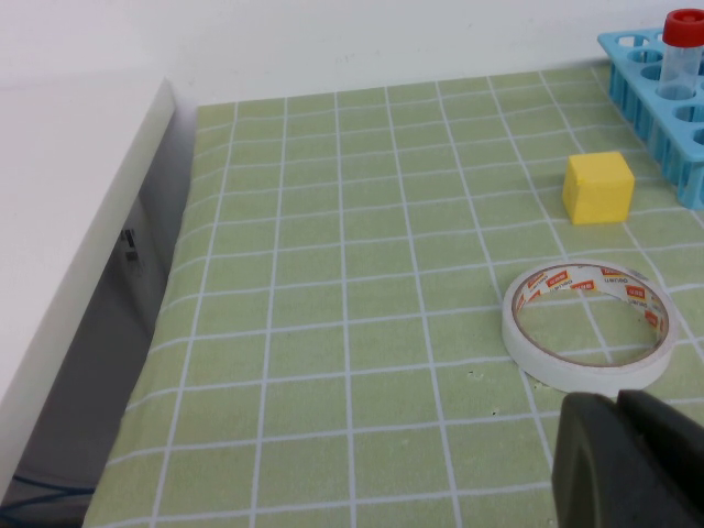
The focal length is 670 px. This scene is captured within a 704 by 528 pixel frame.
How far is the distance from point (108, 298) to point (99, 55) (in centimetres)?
27.5

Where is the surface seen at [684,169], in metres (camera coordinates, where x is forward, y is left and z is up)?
(0.491, -0.240, 0.074)

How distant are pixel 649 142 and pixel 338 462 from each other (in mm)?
386

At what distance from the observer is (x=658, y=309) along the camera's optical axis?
1.308 feet

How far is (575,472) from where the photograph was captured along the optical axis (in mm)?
103

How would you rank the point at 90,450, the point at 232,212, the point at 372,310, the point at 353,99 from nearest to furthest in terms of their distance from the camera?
the point at 372,310 < the point at 232,212 < the point at 353,99 < the point at 90,450

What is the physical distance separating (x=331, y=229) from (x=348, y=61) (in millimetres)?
253

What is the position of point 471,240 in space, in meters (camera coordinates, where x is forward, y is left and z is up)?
(0.494, -0.087, 0.023)

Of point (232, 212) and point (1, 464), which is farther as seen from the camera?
point (232, 212)

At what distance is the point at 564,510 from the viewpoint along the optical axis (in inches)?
4.30

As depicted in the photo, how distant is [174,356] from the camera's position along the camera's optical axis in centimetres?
43.3

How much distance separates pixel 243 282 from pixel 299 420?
5.46 inches

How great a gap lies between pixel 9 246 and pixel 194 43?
1.023ft

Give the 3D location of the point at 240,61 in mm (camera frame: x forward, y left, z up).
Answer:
(696, 118, 218)

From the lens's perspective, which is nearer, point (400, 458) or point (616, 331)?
point (400, 458)

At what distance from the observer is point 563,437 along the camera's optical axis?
4.43 inches

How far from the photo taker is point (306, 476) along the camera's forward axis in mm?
352

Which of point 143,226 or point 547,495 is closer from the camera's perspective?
point 547,495

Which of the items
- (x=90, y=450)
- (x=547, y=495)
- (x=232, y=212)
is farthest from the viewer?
(x=90, y=450)

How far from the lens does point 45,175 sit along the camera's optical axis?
0.55 metres

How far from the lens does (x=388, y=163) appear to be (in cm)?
59.4

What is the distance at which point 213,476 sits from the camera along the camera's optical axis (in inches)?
14.08

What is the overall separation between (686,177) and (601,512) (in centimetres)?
47.2
